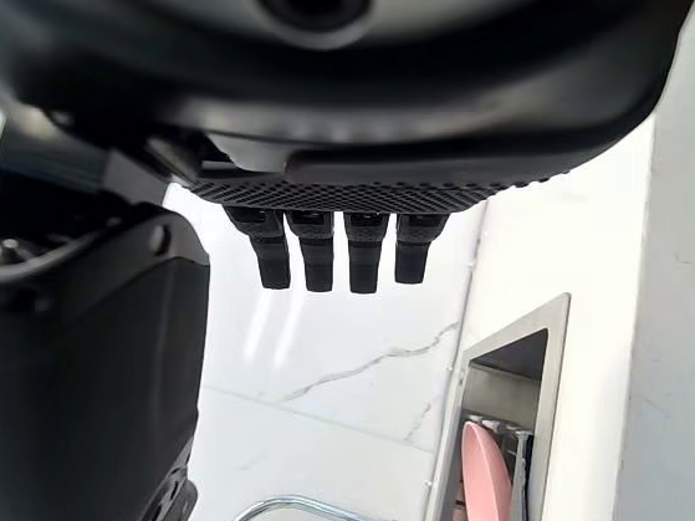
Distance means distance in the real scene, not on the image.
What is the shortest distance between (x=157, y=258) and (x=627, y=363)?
0.185 meters

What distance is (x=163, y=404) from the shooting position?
0.069 m

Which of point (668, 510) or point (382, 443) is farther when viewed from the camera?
point (382, 443)

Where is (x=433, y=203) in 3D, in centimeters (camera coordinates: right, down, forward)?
(1.9, -1.2, 8.2)

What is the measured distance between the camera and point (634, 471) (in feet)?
0.489

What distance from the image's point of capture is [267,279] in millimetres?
172

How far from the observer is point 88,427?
56 mm

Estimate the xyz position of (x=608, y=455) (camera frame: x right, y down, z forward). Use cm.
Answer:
(11.2, 8.4, 15.7)

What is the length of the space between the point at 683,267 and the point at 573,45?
175mm

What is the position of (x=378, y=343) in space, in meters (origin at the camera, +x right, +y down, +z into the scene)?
(0.054, 0.147, 0.648)

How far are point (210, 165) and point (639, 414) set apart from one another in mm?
189

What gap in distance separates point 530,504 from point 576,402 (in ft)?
0.206

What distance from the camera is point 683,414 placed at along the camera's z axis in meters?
0.153

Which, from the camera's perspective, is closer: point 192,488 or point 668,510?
point 192,488

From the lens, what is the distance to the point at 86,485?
2.23 inches

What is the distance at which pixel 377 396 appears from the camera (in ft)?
2.048

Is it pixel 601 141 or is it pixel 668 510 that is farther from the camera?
pixel 668 510

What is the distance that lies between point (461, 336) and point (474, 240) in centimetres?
17.2

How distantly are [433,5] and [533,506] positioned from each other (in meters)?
0.243

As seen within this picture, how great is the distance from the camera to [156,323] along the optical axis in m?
0.064

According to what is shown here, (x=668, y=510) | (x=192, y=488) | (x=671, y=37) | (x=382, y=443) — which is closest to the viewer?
(x=671, y=37)

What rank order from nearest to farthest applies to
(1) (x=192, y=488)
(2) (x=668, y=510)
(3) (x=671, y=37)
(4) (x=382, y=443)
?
(3) (x=671, y=37) < (1) (x=192, y=488) < (2) (x=668, y=510) < (4) (x=382, y=443)

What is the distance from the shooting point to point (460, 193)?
0.242ft
